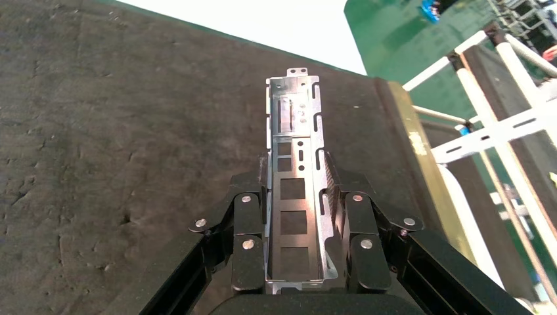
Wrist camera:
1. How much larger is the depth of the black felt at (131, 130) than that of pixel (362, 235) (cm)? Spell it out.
seven centimetres
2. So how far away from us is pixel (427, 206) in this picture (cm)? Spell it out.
thirty-one centimetres
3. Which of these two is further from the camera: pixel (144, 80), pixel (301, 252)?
pixel (144, 80)
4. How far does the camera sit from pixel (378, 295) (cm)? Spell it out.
seven centimetres
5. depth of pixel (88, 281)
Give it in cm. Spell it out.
thirteen centimetres
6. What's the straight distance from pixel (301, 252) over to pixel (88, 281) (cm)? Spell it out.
ten centimetres
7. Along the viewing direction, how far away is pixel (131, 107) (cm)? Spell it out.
seventeen centimetres
